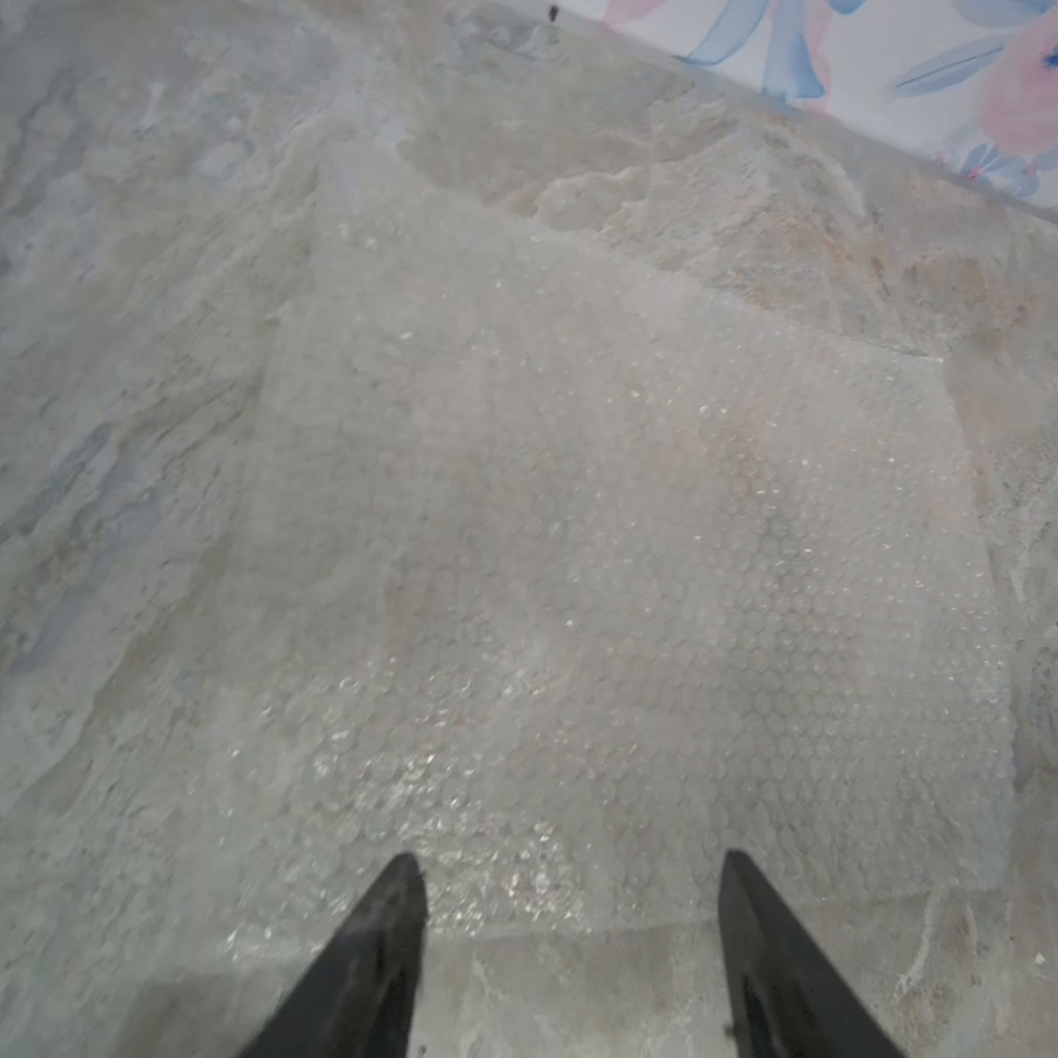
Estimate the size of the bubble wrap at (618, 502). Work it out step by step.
Real size ≈ 30.2 cm
Edge pixels: (610, 927), (624, 259)
Size in pixels = √((624 - 610)² + (927 - 259)²) = 668 px
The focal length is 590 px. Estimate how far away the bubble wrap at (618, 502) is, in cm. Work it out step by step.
Distance = focal length × real size / size in pixels = 590 × 30.2 / 668 = 26.7 cm
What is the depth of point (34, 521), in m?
0.20
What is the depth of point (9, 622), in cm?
18.6
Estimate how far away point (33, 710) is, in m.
0.18
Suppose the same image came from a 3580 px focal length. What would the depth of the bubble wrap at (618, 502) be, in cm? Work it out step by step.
Distance = focal length × real size / size in pixels = 3580 × 30.2 / 668 = 161.9 cm
